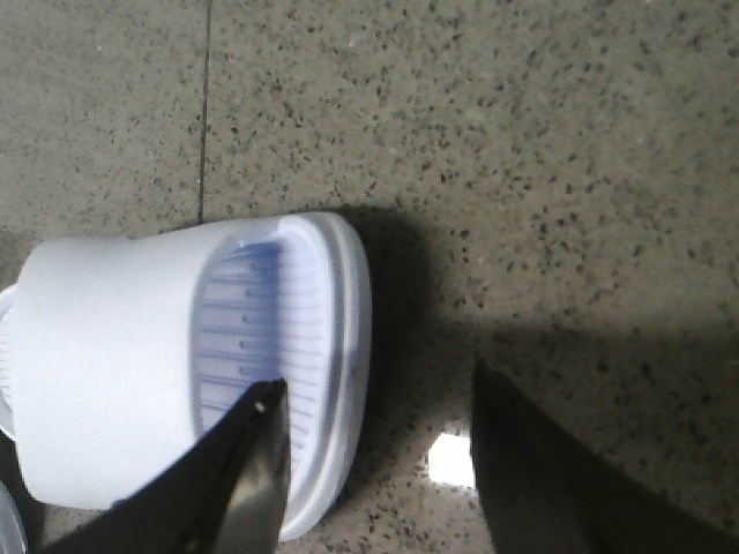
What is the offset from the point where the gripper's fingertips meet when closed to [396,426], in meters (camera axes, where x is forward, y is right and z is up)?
(0.049, 0.006, -0.016)

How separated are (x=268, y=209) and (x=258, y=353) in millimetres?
62

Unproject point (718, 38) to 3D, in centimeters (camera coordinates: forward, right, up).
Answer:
(12.9, 7.9, 5.1)

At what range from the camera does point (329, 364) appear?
0.142 metres

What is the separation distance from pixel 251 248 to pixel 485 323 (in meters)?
0.070

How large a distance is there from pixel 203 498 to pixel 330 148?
0.142 metres

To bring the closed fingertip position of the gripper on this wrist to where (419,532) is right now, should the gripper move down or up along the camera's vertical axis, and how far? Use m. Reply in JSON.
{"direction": "down", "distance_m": 0.042}

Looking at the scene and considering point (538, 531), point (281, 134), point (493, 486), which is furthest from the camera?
point (281, 134)

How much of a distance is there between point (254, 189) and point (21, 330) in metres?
0.091

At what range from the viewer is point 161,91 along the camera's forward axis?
266 mm

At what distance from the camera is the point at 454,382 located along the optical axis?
0.514 ft

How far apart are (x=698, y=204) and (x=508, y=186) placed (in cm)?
4.5

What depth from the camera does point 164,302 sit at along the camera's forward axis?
164 mm

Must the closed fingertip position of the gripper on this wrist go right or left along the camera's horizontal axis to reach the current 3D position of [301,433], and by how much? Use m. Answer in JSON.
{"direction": "left", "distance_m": 0.020}

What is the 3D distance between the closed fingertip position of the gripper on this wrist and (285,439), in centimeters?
2.5

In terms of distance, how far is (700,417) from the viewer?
12.1 centimetres

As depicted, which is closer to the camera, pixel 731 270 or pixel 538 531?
pixel 538 531

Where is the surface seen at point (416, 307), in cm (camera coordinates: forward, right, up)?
(16.7, 1.5, -1.3)

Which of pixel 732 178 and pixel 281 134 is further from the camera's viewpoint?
pixel 281 134

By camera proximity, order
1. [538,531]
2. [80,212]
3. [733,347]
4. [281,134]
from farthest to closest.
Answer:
[80,212] → [281,134] → [733,347] → [538,531]

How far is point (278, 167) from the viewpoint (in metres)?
0.211

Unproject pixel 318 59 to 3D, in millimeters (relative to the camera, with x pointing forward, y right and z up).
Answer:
(206, -17, 74)

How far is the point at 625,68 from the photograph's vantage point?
0.140 m

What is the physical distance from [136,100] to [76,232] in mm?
77

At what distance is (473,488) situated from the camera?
0.331 feet

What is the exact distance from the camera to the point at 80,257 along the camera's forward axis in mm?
186
